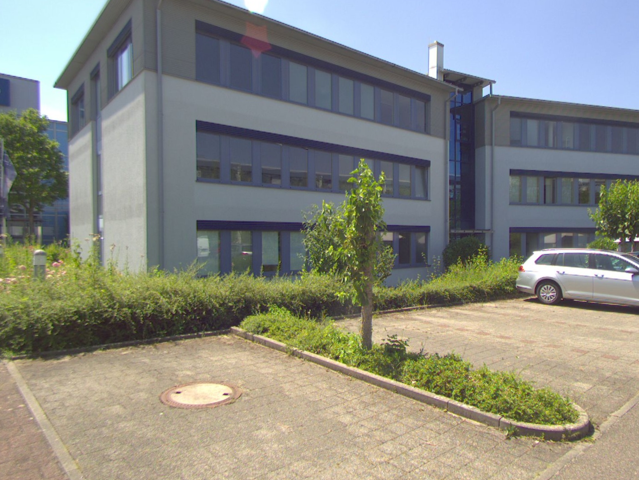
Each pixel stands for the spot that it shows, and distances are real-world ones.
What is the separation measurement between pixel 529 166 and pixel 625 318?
1779 centimetres

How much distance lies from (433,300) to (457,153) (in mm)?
16156

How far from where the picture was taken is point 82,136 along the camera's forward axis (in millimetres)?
21543

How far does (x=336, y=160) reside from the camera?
18.9 metres

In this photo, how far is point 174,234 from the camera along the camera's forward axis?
1471cm

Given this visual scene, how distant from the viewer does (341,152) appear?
758 inches

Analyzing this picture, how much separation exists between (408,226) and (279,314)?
15.3m

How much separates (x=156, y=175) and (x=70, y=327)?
29.6 feet

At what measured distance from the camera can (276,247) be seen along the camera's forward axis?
17.3m

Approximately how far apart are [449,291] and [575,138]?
2101 cm

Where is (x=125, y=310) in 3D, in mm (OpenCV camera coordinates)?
(-2642, 932, 6291)

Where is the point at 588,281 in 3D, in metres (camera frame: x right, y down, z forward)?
(6.72, 1.01, 10.87)

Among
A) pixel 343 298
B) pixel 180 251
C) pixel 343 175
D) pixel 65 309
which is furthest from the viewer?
pixel 343 175

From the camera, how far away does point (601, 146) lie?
26.6 metres

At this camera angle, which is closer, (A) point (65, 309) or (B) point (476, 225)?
(A) point (65, 309)

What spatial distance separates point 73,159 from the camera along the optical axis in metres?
23.6

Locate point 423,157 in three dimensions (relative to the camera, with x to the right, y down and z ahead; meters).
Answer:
(5.17, -3.91, 22.08)

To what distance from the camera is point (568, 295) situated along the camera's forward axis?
11.3m

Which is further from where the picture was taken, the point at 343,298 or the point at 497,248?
the point at 497,248

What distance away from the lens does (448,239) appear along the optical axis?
76.3 feet

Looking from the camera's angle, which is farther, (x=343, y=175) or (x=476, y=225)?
(x=476, y=225)

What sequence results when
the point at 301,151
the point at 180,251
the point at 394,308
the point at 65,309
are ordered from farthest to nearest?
1. the point at 301,151
2. the point at 180,251
3. the point at 394,308
4. the point at 65,309

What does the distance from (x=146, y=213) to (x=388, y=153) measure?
437 inches
